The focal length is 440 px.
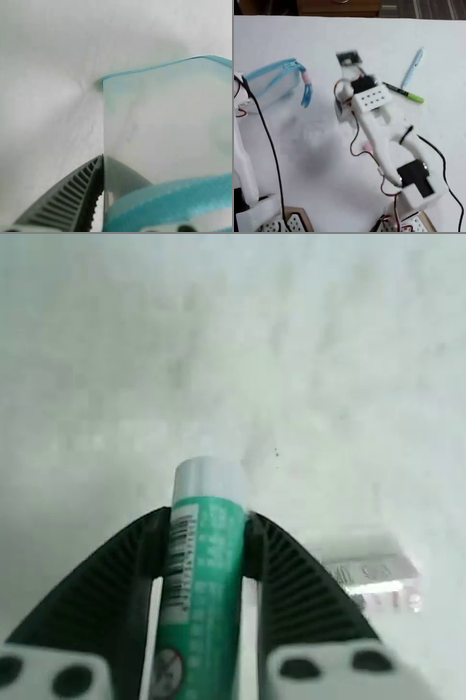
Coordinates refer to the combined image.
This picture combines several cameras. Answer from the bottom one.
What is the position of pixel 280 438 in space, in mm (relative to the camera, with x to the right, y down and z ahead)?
(18, -11, 168)

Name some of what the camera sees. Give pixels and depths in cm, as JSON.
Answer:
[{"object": "green glue stick", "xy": [203, 592], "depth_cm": 10.6}]

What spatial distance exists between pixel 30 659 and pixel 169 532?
53 mm

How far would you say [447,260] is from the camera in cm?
15.2

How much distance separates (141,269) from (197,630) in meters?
0.125

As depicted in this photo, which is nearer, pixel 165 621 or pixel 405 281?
pixel 165 621

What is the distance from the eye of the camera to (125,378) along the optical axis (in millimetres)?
165

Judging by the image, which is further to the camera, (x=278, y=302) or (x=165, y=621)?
(x=278, y=302)

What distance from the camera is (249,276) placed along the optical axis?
157 millimetres

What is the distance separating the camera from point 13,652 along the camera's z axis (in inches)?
3.00

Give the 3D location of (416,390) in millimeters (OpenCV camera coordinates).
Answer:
(68, -28, 163)

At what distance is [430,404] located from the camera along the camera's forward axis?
0.164 metres

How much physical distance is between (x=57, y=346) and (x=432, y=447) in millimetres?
147

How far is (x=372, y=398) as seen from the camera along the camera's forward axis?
164mm

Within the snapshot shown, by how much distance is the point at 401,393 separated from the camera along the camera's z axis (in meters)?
0.163

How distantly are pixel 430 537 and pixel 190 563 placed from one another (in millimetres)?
109

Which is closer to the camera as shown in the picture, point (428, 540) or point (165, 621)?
point (165, 621)

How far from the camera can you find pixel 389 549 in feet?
0.578
